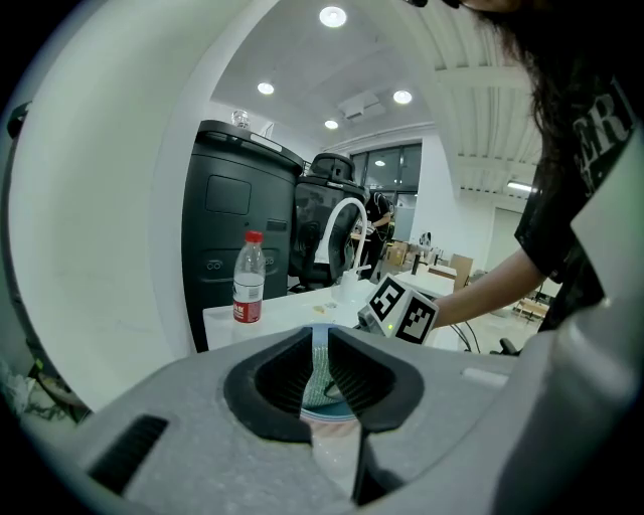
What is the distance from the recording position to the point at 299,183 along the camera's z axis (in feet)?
2.840

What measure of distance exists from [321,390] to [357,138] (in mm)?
7165

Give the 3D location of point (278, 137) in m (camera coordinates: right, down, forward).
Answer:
(-1.741, -4.588, 4.876)

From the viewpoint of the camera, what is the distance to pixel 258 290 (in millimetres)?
293

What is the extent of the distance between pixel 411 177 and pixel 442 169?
118.8cm

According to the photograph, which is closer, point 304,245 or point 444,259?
point 304,245

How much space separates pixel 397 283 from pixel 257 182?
1.941ft

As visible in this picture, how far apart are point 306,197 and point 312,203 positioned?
5.3 centimetres

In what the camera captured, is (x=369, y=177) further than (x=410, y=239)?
Yes

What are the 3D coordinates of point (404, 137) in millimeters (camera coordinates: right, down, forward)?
(2841, -4180, 4175)

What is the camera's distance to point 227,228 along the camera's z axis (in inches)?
19.47

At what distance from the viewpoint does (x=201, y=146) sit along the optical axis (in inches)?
13.88

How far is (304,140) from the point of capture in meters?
5.552

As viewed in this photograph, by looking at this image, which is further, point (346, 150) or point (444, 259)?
point (346, 150)

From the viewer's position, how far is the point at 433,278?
46.12 inches

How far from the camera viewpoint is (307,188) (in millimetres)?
875

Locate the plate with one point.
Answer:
[327,411]

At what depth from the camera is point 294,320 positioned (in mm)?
394
